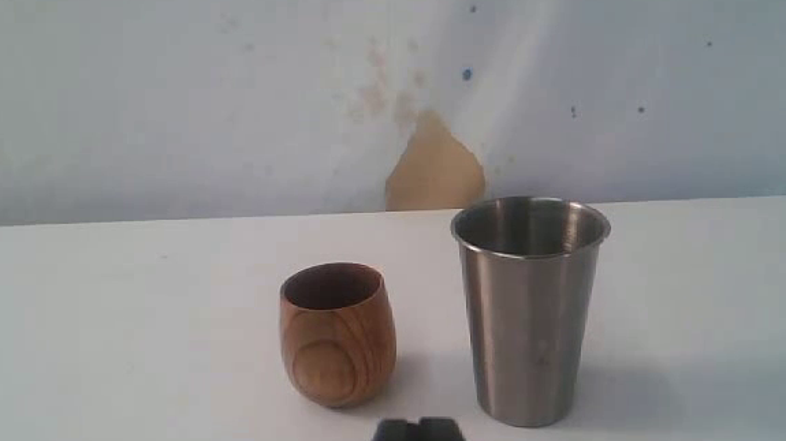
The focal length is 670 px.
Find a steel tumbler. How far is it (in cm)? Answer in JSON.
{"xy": [528, 314], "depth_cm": 35.5}
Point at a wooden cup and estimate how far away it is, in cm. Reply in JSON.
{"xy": [336, 335], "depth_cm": 38.1}
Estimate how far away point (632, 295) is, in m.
0.531
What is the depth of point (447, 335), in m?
0.491
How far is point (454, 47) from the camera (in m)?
0.650
